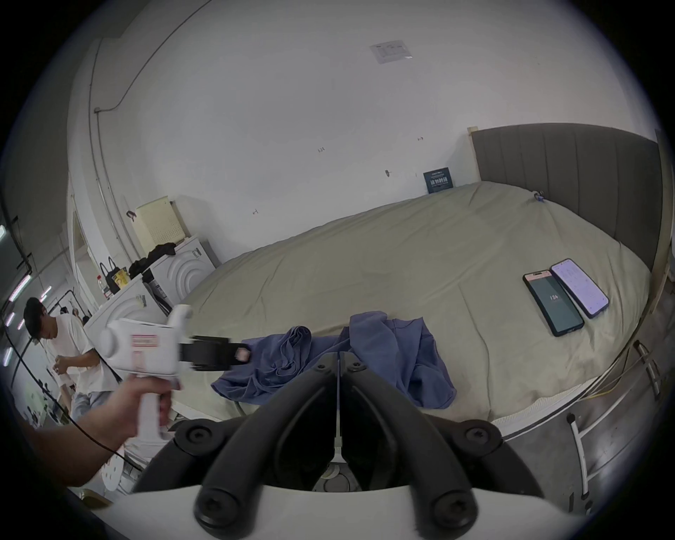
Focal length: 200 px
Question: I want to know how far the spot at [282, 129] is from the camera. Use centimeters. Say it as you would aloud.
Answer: One hundred six centimetres

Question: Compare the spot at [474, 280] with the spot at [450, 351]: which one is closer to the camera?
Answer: The spot at [450, 351]

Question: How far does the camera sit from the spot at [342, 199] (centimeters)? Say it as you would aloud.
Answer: One hundred twenty-five centimetres

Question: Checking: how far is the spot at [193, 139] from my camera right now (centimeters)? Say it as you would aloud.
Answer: One hundred eleven centimetres

